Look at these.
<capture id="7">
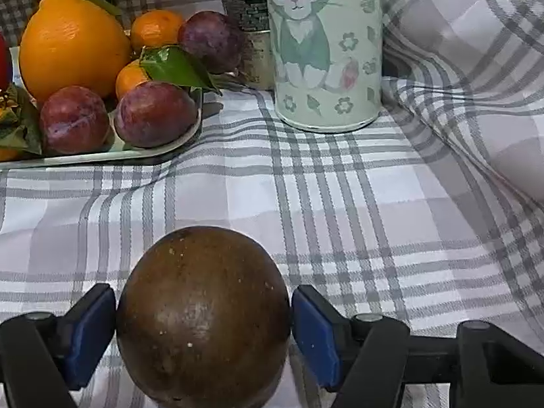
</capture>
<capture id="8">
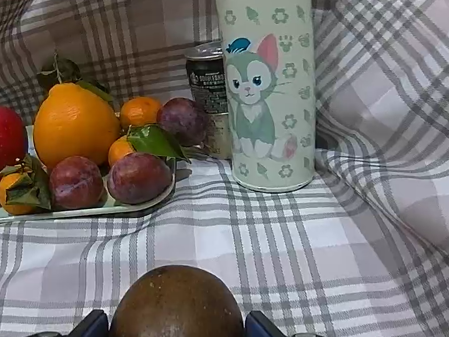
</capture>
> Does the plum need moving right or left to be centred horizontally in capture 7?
right
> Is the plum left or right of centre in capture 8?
left
